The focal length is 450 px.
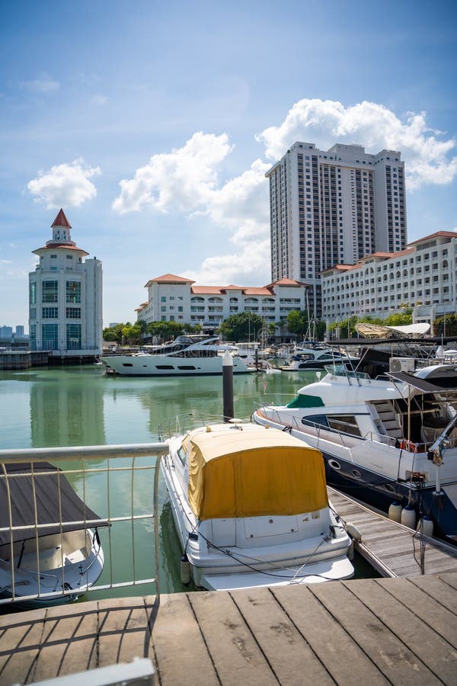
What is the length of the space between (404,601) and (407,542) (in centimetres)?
546

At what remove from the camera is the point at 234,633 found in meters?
2.77

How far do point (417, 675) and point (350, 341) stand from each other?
11.0m

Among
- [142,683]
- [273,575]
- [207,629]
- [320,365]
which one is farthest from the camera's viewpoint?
[320,365]

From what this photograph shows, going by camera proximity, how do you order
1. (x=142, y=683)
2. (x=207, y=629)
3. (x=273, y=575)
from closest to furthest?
(x=142, y=683) → (x=207, y=629) → (x=273, y=575)

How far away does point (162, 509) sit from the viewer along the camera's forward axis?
36.7ft

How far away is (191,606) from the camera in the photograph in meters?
3.03

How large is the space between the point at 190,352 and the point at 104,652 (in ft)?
186

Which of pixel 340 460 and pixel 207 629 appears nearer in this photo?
pixel 207 629

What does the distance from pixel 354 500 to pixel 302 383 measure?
122ft

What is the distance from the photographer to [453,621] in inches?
114

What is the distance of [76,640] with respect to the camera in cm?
264

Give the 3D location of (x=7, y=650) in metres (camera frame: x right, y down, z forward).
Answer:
(-1.26, 1.75, 2.53)

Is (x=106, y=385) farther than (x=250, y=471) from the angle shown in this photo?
Yes

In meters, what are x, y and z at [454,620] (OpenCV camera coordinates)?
(1.48, 1.82, 2.92)

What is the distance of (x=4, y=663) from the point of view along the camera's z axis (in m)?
2.42

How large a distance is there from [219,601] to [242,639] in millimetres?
405

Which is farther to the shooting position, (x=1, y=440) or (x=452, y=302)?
(x=452, y=302)

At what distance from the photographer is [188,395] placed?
38031mm

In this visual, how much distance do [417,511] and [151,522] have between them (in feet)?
20.9

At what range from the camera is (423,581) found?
11.2 feet

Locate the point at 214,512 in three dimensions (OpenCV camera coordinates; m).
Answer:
(-0.22, 2.59, 6.80)

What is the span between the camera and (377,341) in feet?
40.8
